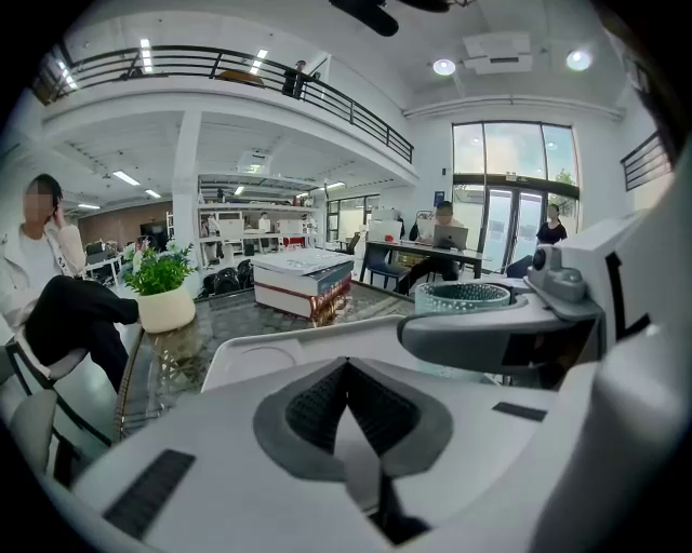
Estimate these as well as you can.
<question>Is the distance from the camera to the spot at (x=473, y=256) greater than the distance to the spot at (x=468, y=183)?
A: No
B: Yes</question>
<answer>A</answer>
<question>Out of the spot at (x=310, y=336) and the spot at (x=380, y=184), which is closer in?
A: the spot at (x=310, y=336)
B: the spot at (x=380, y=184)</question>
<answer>A</answer>
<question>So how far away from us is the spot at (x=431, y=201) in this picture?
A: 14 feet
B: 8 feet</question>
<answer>A</answer>
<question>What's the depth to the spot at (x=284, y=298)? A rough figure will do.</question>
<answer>1 foot</answer>
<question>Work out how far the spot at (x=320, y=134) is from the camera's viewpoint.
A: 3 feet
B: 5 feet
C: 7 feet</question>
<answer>C</answer>
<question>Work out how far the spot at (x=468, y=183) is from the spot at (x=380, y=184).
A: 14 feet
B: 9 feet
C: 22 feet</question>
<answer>B</answer>
